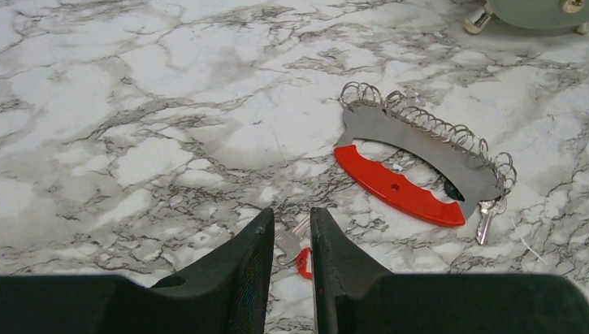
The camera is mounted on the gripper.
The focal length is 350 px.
point (65, 11) camera range (cm): 37.8
camera range to point (400, 185) (cm): 28.0
point (557, 129) depth from viewpoint (cm): 33.4
point (439, 231) z distance from camera (cm): 26.5
point (310, 126) depth value (cm): 31.4
point (454, 171) camera depth (cm): 29.2
depth of point (262, 104) (cm): 32.4
